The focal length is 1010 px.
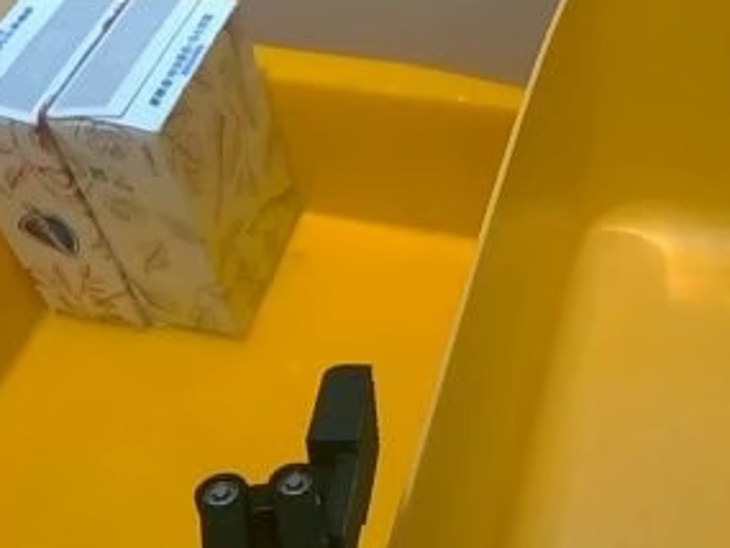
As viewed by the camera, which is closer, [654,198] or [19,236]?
[19,236]

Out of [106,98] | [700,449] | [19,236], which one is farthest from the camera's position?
[19,236]

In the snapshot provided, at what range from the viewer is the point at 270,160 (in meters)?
0.355

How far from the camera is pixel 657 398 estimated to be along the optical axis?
1.082ft

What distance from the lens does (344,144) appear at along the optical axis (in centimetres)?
35.9

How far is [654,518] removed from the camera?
0.306m

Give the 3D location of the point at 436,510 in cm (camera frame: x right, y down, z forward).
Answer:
(1.5, 4.9, 21.5)

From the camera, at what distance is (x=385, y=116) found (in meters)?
0.342

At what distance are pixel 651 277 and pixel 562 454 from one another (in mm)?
78

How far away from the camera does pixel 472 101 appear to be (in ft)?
1.076

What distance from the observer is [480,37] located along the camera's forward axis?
352mm

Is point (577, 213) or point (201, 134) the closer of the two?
point (201, 134)

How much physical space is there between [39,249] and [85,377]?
1.83 inches

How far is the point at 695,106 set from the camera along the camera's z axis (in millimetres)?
328

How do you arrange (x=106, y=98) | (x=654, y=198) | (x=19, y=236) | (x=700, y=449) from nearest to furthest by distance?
(x=106, y=98), (x=700, y=449), (x=19, y=236), (x=654, y=198)

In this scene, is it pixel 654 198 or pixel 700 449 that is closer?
pixel 700 449

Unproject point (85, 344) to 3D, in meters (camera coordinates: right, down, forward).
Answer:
(-0.094, 0.023, 0.365)

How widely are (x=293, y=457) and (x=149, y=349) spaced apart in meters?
0.067

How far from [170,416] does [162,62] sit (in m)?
0.117

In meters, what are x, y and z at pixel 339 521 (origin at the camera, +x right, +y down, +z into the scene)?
(-0.003, 0.036, 0.152)

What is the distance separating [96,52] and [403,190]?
11.6 cm

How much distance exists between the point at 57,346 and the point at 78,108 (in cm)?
10.6

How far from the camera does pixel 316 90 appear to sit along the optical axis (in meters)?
0.344
